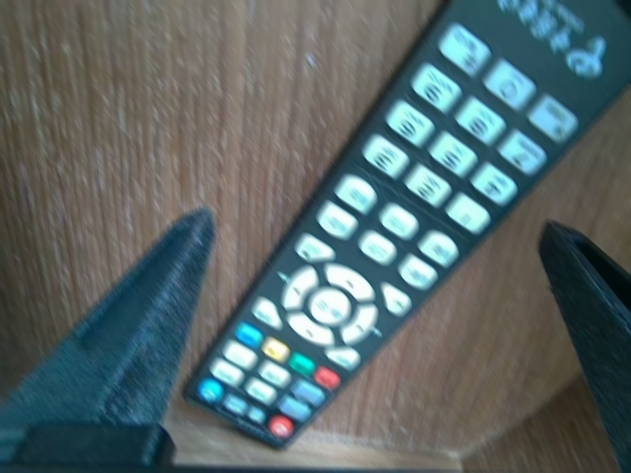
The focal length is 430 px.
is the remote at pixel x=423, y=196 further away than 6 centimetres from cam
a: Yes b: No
a
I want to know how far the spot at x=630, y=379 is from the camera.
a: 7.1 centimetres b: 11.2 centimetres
a
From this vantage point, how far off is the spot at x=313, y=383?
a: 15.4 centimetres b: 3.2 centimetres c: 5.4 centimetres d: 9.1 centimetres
a
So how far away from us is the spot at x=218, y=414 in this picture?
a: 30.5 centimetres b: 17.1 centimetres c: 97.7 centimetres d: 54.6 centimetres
b
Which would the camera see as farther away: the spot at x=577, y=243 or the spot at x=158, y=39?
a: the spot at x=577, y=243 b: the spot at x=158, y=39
b
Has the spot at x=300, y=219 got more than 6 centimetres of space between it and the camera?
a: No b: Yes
b
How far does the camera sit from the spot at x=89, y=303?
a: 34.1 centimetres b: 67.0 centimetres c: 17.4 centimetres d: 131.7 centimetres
c
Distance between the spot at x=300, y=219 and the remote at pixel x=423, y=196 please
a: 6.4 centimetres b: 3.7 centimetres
b
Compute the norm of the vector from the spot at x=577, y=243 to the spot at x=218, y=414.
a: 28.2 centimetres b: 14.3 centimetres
b
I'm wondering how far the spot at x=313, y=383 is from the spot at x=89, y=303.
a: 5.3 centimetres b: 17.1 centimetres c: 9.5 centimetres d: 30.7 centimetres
c
